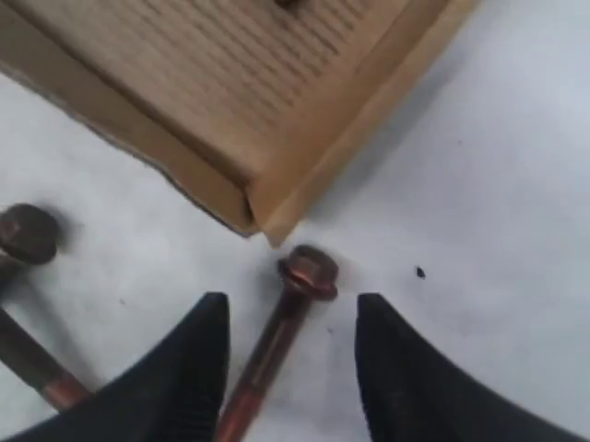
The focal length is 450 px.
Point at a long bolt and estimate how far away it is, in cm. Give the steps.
Location: (308, 272)
Edge pixels: (257, 415), (318, 251)
Size in pixels = √((318 - 257)² + (415 - 251)²) = 175 px
Real size ≈ 5.8 cm
Depth = focal length · real size / size in pixels = 450 · 5.8 / 175 = 14.9 cm
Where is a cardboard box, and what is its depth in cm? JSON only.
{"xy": [249, 98], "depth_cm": 14.3}
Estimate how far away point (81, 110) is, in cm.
11.0
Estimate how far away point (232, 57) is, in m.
0.141
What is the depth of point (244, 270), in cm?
15.0
